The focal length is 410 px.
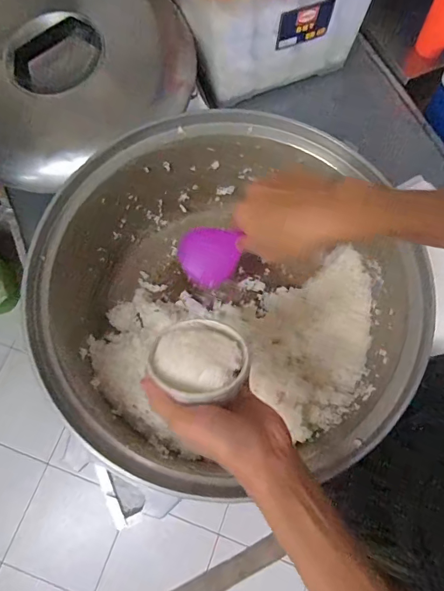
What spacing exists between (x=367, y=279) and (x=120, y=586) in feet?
4.140

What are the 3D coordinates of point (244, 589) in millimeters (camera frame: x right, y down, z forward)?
(68, 899, 1246)

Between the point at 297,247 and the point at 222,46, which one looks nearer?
the point at 297,247

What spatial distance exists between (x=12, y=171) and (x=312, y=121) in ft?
1.840

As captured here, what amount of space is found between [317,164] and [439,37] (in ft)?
1.566

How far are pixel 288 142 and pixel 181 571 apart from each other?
1.289 metres

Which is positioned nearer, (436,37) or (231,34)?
(231,34)

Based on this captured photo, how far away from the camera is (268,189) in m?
0.372

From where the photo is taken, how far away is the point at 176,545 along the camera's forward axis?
1.285 m

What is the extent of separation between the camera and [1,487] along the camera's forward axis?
1358 millimetres

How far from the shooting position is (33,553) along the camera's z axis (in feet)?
4.199

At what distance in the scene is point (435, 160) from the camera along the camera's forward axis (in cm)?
77.9

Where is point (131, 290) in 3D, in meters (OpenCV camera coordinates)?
(-0.147, -0.008, 0.662)

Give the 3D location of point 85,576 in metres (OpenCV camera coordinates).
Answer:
(-0.428, 0.882, 1.279)

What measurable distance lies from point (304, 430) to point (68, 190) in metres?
0.424

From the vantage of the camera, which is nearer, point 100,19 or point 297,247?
point 297,247

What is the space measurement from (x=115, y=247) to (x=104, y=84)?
11.26 inches

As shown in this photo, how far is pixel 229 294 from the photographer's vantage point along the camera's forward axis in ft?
2.167

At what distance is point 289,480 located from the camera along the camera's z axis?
31.9cm

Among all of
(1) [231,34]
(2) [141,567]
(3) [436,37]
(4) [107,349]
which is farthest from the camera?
(2) [141,567]

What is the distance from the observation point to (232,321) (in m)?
0.592

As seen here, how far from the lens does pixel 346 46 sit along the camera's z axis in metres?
0.761

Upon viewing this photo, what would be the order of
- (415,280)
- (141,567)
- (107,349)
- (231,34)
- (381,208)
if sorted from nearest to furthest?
1. (381,208)
2. (415,280)
3. (107,349)
4. (231,34)
5. (141,567)
